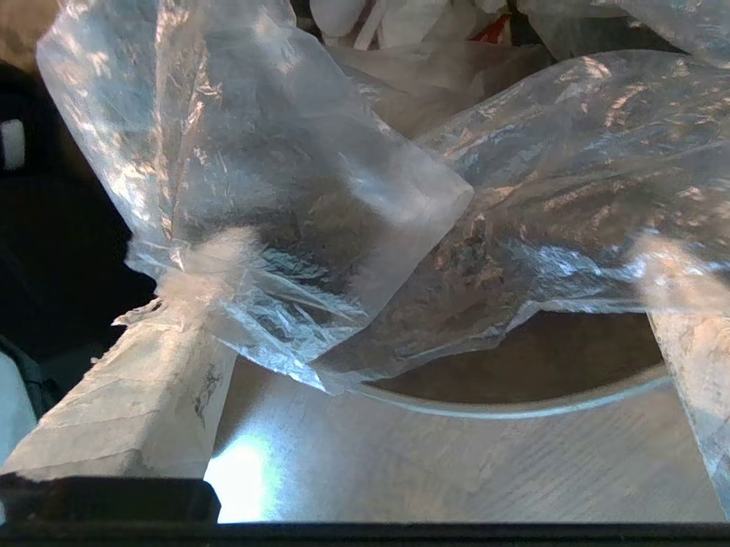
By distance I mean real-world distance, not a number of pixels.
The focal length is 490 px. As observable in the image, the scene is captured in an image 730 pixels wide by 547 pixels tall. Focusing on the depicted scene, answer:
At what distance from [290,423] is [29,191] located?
0.408 metres

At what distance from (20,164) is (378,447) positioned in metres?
0.517

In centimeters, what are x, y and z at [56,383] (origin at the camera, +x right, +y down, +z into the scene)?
(-24.4, 8.8, 40.8)

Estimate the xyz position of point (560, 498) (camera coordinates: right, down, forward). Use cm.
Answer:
(24.1, 27.9, 58.2)

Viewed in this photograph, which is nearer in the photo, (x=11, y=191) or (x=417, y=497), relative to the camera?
(x=11, y=191)

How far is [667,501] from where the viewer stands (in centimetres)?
53.1

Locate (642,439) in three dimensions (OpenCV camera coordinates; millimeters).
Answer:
(300, 180, 503)

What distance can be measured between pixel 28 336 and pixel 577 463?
55.0 centimetres

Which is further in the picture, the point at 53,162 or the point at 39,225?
the point at 53,162

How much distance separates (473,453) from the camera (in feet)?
1.958

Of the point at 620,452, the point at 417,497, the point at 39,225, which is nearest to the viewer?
the point at 39,225

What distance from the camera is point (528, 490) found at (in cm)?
59.4

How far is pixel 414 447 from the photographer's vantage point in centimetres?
62.5

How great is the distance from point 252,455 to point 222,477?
0.104 metres

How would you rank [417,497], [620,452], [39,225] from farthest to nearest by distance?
[417,497]
[620,452]
[39,225]

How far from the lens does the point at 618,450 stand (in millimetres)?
521

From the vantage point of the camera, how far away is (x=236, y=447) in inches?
29.54

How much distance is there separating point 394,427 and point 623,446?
10.59 inches

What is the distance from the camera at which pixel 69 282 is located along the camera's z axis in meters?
0.425

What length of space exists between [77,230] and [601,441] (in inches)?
22.69

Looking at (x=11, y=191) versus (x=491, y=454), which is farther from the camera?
(x=491, y=454)

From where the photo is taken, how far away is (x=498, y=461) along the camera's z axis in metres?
0.588

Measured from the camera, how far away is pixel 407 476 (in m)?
0.657
